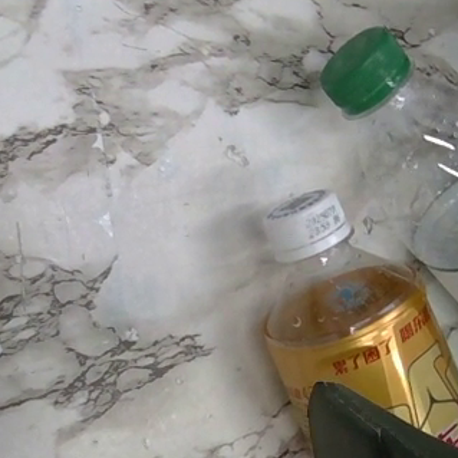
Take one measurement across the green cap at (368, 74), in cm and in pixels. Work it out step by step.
Actual size ≈ 2.8 cm
Edge pixels: (341, 47), (390, 96)
Size in the image = sqrt((390 - 341)^2 + (96 - 47)^2) = 69 px
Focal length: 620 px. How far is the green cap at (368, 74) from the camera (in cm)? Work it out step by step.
Depth = focal length * actual size / size in the image = 620 * 2.8 / 69 = 25.2 cm
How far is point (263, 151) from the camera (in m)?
0.270
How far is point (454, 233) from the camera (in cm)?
27.2
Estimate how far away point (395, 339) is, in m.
0.224
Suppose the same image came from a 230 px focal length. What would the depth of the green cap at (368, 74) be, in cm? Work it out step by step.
Depth = focal length * actual size / size in the image = 230 * 2.8 / 69 = 9.3 cm
